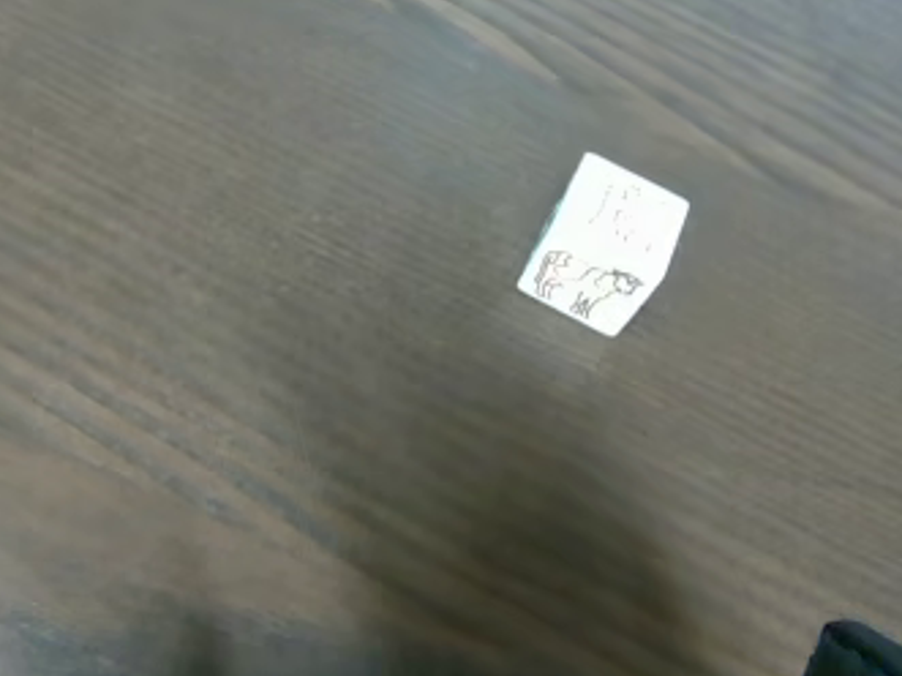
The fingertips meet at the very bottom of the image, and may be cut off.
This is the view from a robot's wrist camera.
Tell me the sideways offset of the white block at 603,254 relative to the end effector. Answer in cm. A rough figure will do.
5 cm to the right.
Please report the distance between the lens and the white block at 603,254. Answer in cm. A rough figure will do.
Around 22 cm.
